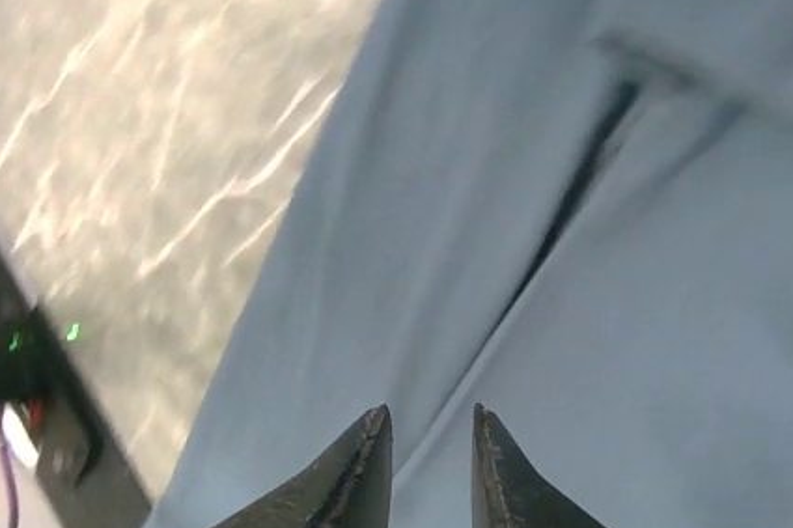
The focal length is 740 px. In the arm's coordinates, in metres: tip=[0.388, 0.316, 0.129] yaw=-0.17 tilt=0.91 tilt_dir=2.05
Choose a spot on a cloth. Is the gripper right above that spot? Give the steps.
Cloth: at (779, 86)
Where the gripper would land: (655, 340)
Offset right in the picture ≈ 0.033 m
Offset up in the picture ≈ 0.075 m
Picture right, in the arm's axes = (cos(yaw), sin(yaw)) = (cos(-0.17), sin(-0.17)) = (0.986, -0.169)
Picture up, in the arm's axes = (-sin(yaw), cos(yaw)) = (0.169, 0.986)
Move = offset right · picture right + offset up · picture up = 0.033 · (0.986, -0.169) + 0.075 · (0.169, 0.986) = (0.045, 0.068) m
Target = tip + move = (0.388, 0.316) + (0.045, 0.068) = (0.433, 0.384) m
Distance to move = √(0.045² + 0.068²) = 0.082 m
Lined up (within 0.02 m)? 0.082 ≥ 0.02, so no
